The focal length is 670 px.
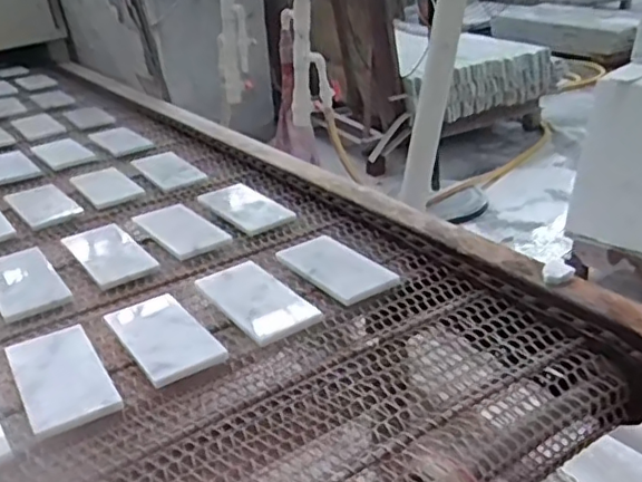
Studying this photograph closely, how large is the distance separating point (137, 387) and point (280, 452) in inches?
6.42

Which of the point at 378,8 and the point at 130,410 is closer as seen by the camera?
the point at 130,410

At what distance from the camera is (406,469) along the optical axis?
52.1 cm

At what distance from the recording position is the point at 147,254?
0.84 m

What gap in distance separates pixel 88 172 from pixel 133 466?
2.249ft

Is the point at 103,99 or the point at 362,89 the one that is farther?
the point at 362,89

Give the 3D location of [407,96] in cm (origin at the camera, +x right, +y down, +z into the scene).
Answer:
(33.7, -56.0, 263.6)

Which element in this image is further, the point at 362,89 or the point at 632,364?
the point at 362,89

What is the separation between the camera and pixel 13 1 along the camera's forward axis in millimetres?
1818

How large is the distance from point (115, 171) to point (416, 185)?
3.323 ft

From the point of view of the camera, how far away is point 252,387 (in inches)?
24.29

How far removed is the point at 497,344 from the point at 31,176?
2.728 feet

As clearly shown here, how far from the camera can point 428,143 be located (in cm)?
184.3

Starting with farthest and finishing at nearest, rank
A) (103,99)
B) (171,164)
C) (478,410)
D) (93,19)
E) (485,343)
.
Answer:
(93,19), (103,99), (171,164), (485,343), (478,410)

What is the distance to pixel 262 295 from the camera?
0.73m

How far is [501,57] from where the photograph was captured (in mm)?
2690

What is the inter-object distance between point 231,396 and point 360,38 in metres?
2.22

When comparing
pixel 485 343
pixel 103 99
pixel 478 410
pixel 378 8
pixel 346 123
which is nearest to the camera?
pixel 478 410

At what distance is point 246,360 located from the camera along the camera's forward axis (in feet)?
2.15

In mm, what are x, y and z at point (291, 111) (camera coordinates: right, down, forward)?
(-101, -444, 2332)

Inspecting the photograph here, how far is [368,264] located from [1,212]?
553 millimetres

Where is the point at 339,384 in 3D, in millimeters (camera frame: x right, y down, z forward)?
(17, 132, 613)

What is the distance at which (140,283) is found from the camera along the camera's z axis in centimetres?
78.8
